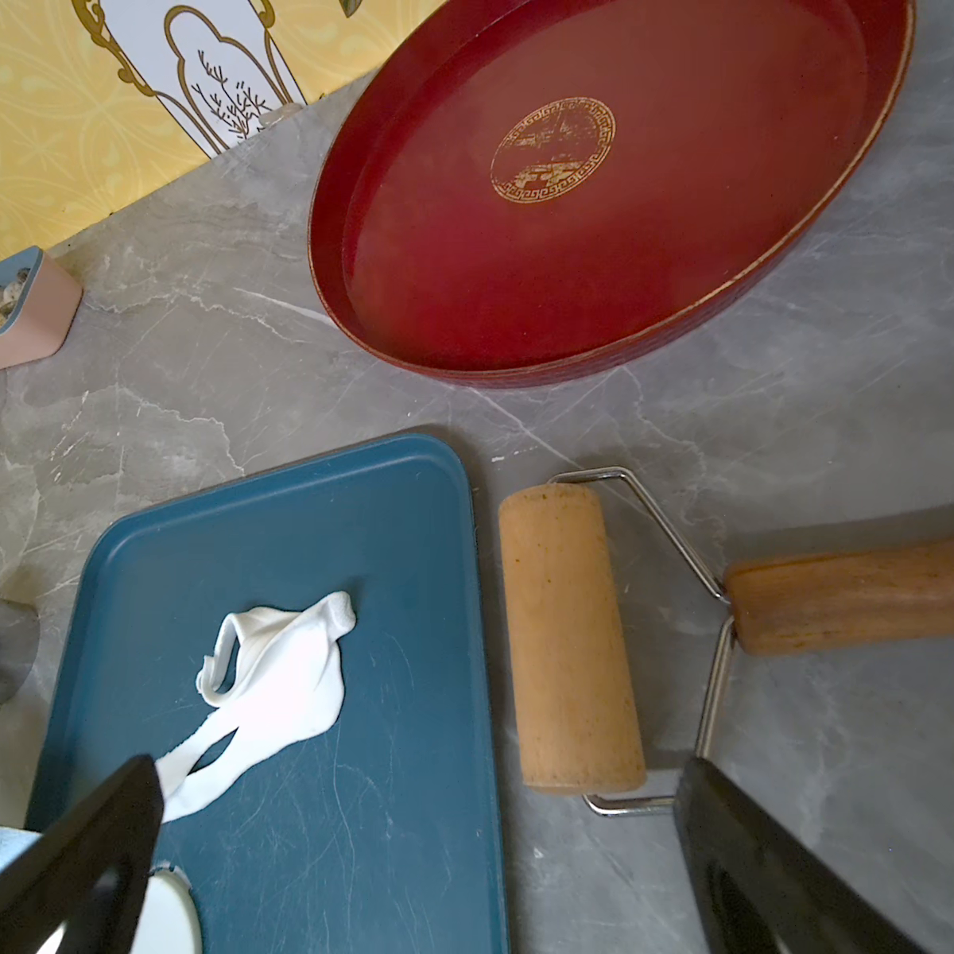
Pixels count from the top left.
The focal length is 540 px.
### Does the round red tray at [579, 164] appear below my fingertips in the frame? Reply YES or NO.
NO

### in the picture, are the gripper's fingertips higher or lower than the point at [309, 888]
higher

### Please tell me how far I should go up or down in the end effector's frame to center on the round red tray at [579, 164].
up: 101 mm

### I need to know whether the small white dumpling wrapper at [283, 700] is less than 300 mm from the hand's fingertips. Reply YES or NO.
YES

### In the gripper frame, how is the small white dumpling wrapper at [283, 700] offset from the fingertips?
left: 59 mm, down: 109 mm, forward: 117 mm

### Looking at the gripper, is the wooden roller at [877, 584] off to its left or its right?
right

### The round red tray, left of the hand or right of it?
right

